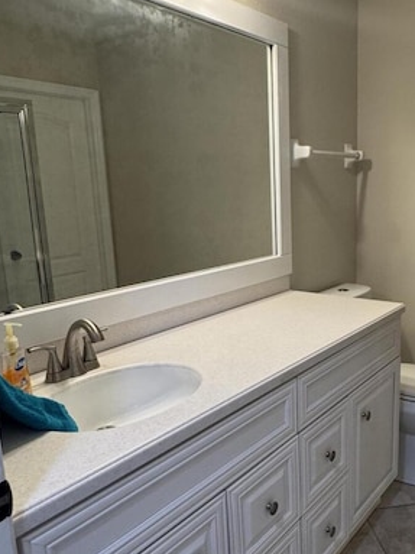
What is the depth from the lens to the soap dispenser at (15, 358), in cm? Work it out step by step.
Edge pixels: (8, 323), (19, 389)
Actual size across the line of sight ~ 15.3 cm
Size in the image = sqrt((19 - 8)**2 + (389 - 323)**2) = 67 px
Focal length ~ 500 px
Depth = focal length * actual size / size in the image = 500 * 15.3 / 67 = 114.2 cm
